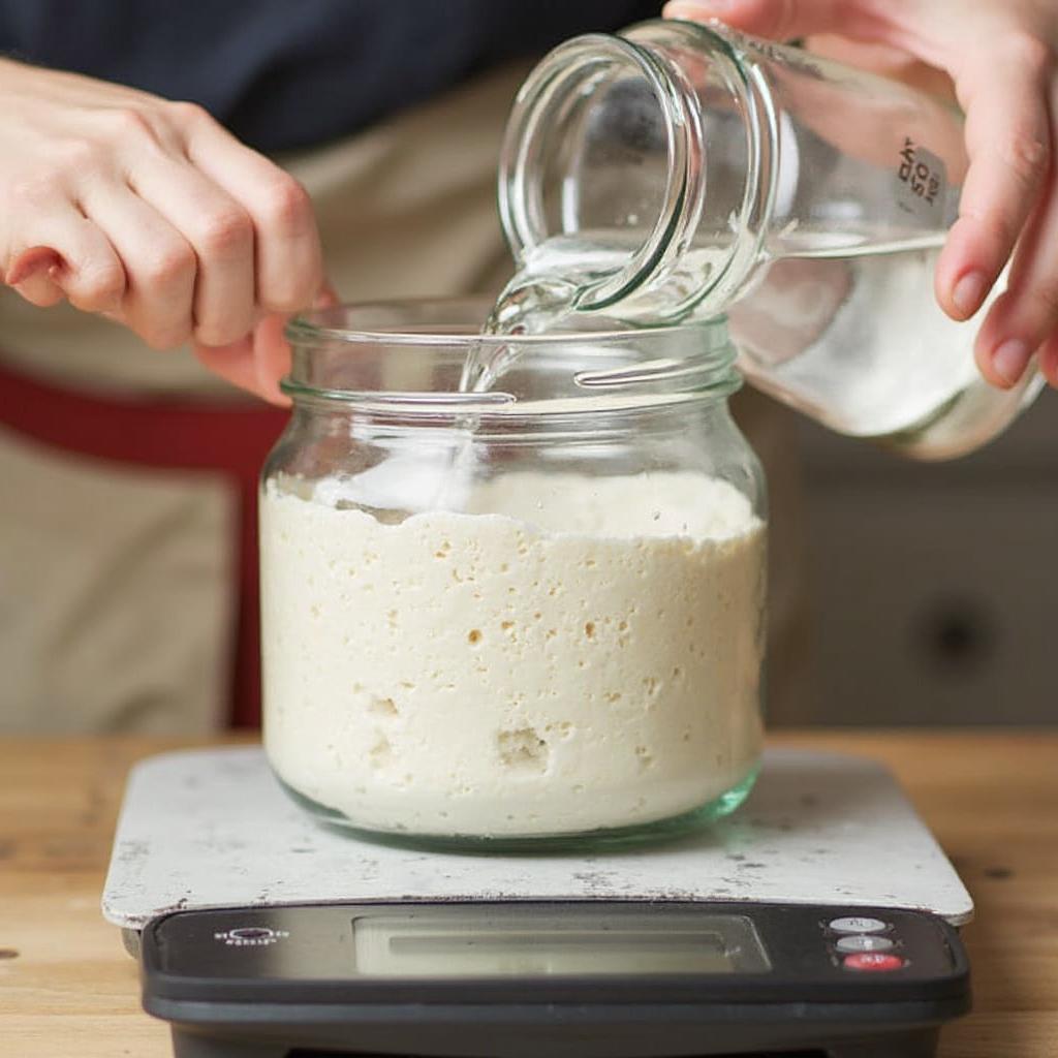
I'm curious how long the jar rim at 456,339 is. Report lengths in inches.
3.9 inches
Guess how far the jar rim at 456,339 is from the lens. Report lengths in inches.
23.6 inches
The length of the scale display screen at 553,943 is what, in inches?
3.3 inches
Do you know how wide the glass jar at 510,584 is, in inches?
4.6 inches
